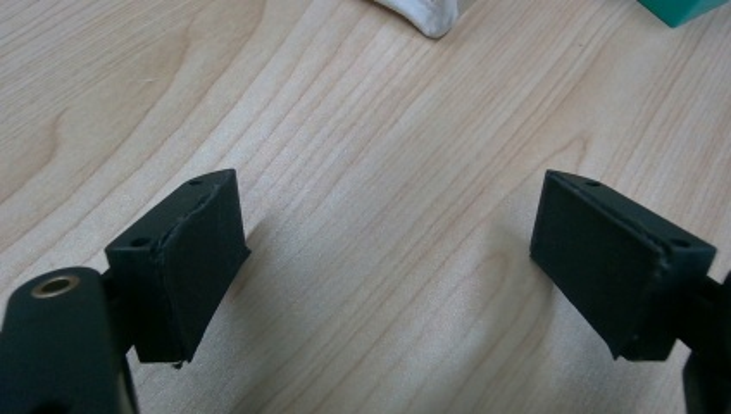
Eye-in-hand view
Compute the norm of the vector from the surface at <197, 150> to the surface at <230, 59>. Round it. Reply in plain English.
Around 0.04 m, point to point.
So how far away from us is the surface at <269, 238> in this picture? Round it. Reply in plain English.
It's 0.10 m away.
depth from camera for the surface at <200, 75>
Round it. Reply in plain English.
About 0.13 m.
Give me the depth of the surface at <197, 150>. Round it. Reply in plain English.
The surface at <197, 150> sits about 0.11 m away.
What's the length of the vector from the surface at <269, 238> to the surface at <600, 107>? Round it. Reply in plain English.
I'd say 0.12 m.
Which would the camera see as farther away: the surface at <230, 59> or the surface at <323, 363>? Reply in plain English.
The surface at <230, 59> is more distant.
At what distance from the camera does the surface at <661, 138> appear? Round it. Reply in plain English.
0.12 m, roughly.
